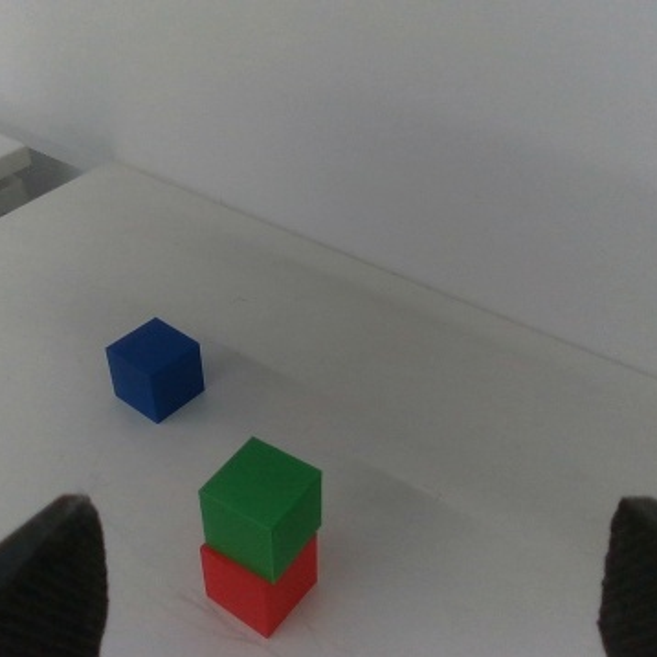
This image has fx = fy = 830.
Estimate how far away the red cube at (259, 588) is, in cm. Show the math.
True span ≈ 6.4 cm
Edge pixels: (207, 593), (312, 584)
Apparent span = √((312 - 207)² + (593 - 584)²) = 105 px
Depth = focal length × true span / apparent span = 830 × 6.4 / 105 = 50.6 cm
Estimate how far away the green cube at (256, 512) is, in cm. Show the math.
True span ≈ 6.8 cm
Edge pixels: (230, 556), (291, 456)
Apparent span = √((291 - 230)² + (556 - 456)²) = 117 px
Depth = focal length × true span / apparent span = 830 × 6.8 / 117 = 48.2 cm
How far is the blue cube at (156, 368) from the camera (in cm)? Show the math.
True span ≈ 6.7 cm
Edge pixels: (131, 332), (182, 404)
Apparent span = √((182 - 131)² + (404 - 332)²) = 88 px
Depth = focal length × true span / apparent span = 830 × 6.7 / 88 = 63.2 cm
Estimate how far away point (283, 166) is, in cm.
79.3
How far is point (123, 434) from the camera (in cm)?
62.5
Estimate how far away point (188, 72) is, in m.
0.80
